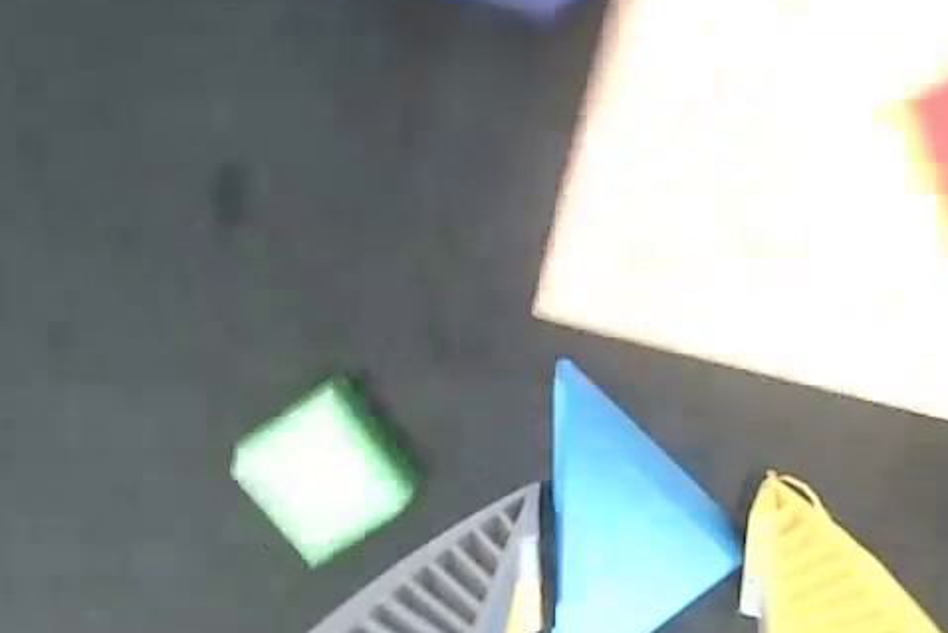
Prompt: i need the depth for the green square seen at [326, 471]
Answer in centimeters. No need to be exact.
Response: 23 centimeters

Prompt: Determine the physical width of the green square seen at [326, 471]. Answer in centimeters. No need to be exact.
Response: 4 centimeters

